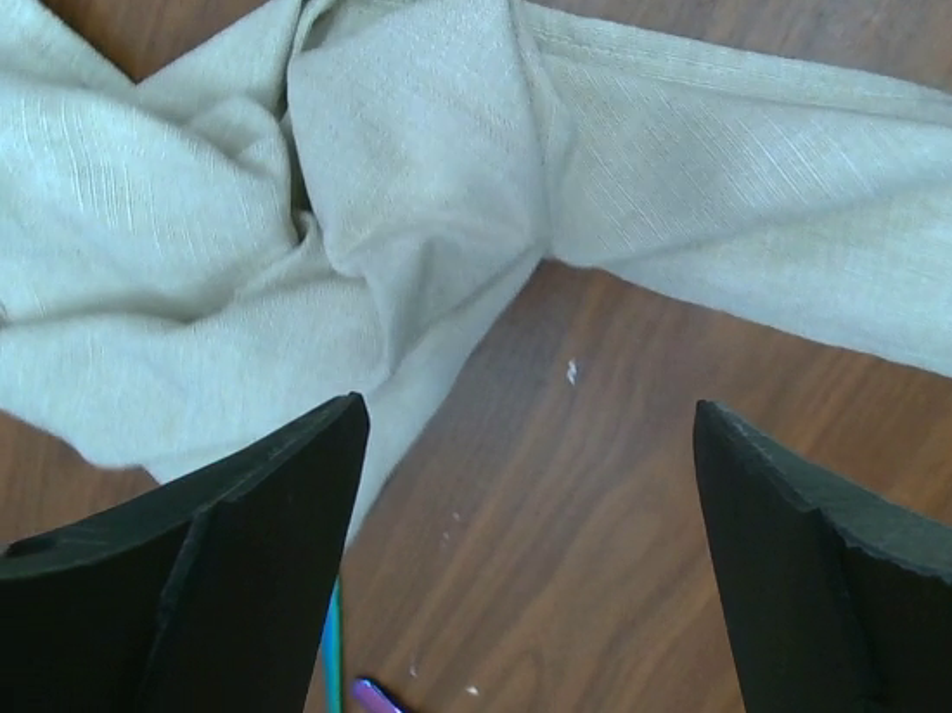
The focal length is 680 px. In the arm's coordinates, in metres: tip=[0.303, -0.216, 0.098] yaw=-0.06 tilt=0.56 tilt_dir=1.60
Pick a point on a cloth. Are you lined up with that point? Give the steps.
Cloth: pixel (283, 224)
Going straight down, the gripper lands at: (551, 308)
Error right in the picture ≈ -0.071 m
Error up in the picture ≈ 0.033 m
Picture right, in the arm's axes = (cos(yaw), sin(yaw)) = (cos(-0.06), sin(-0.06)) = (0.998, -0.060)
Picture up, in the arm's axes = (-sin(yaw), cos(yaw)) = (0.060, 0.998)
Move = error right * picture right + error up * picture up = -0.071 * (0.998, -0.060) + 0.033 * (0.060, 0.998) = (-0.069, 0.037) m
Target = tip + move = (0.303, -0.216) + (-0.069, 0.037) = (0.234, -0.179) m
Distance to move = sqrt((-0.069)^2 + 0.037^2) = 0.078 m
Lined up (within 0.02 m)? 0.078 >= 0.02, so no
